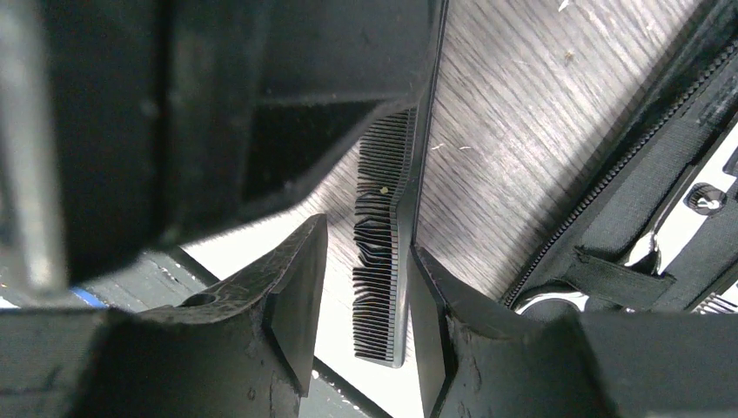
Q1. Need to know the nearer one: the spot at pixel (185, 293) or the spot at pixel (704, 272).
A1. spot at pixel (704, 272)

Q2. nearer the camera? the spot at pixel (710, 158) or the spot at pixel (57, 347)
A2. spot at pixel (57, 347)

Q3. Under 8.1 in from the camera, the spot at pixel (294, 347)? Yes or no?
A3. yes

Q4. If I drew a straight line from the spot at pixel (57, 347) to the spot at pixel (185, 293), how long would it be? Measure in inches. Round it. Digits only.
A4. 7

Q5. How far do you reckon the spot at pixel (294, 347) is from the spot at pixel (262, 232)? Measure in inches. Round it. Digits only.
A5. 3

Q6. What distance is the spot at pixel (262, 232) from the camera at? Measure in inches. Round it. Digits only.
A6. 6

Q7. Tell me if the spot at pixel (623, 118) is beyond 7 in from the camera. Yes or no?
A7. no

